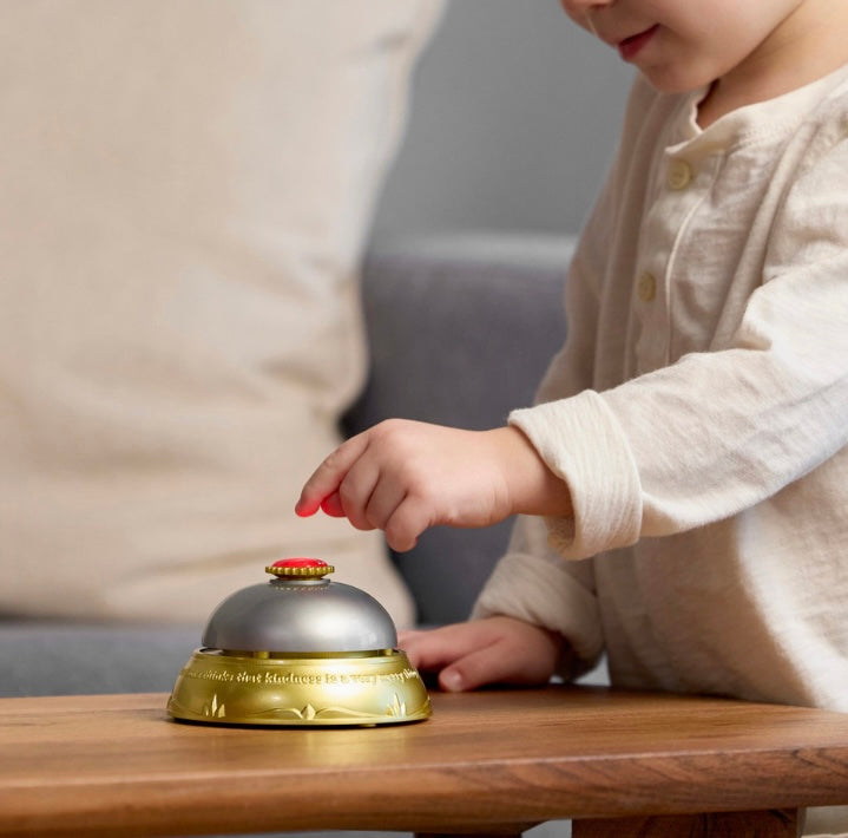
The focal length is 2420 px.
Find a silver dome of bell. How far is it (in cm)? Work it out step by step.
Position in the image: (301, 616)
Endpoints: (211, 616), (390, 619)
Apparent size = sqrt((390 - 211)^2 + (619 - 616)^2) = 179 px
Actual size ≈ 6.8 cm
Distance = focal length * actual size / apparent size = 2420 * 6.8 / 179 = 91.9 cm
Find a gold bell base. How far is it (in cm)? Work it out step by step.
Position in the image: (300, 689)
Endpoints: (175, 689), (425, 689)
Apparent size = 425 - 175 = 250 px
Actual size ≈ 9.2 cm
Distance = focal length * actual size / apparent size = 2420 * 9.2 / 250 = 89.1 cm
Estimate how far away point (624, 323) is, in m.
1.143
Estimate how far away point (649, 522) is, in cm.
93.3
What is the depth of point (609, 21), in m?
1.031
